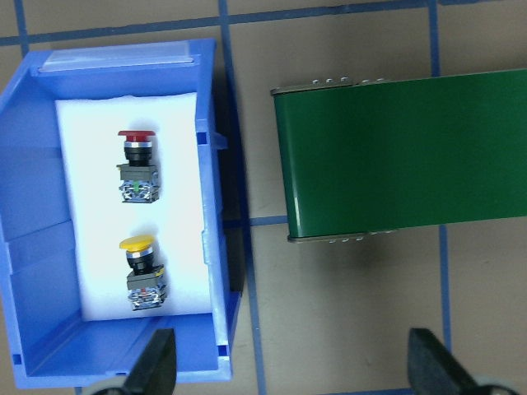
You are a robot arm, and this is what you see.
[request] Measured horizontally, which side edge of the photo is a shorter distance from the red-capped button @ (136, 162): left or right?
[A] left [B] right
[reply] [A] left
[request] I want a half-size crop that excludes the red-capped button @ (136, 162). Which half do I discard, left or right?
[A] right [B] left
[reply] [B] left
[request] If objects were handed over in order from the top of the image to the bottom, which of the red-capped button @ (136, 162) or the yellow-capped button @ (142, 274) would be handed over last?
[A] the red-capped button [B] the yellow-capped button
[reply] [B] the yellow-capped button
